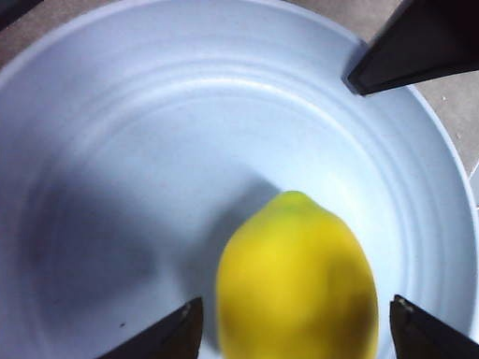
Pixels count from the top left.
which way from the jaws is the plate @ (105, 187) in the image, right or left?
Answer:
left
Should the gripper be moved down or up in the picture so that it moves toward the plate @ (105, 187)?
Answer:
up
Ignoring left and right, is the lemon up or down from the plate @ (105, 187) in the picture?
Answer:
down
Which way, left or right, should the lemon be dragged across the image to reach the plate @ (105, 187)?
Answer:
left
